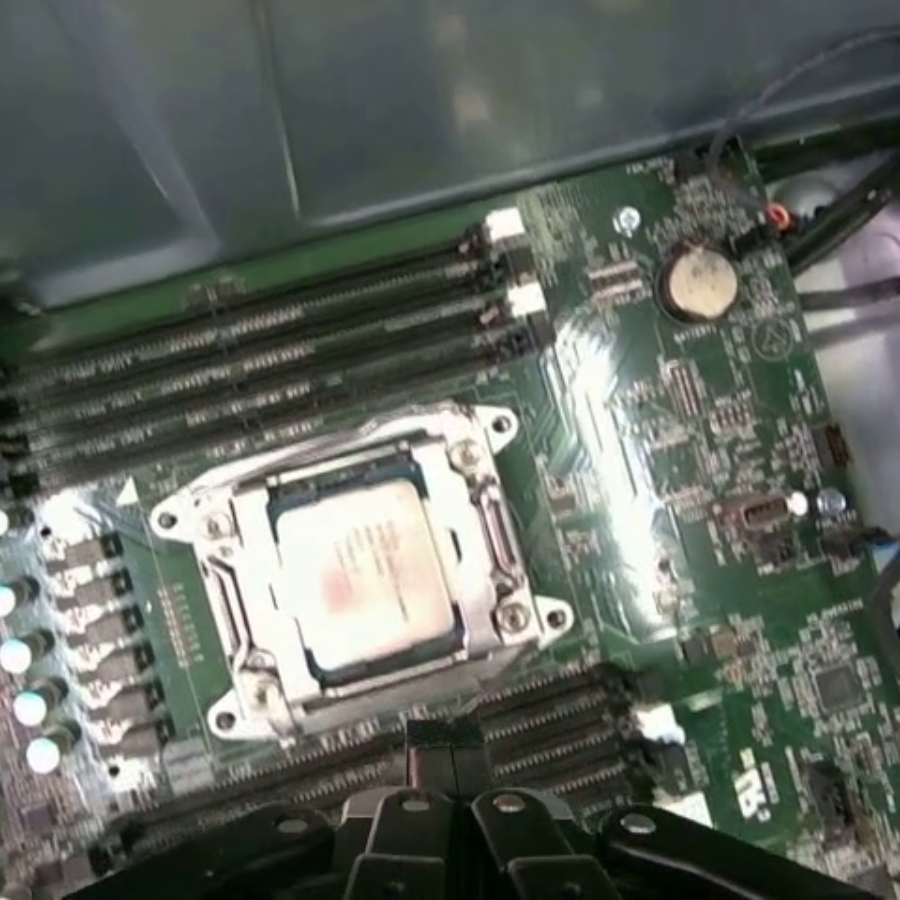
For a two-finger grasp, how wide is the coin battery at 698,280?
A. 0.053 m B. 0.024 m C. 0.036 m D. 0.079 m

B

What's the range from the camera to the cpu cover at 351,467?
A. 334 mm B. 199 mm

B

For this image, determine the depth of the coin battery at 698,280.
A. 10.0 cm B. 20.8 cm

B

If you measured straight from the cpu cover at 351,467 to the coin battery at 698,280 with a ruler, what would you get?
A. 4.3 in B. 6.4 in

A

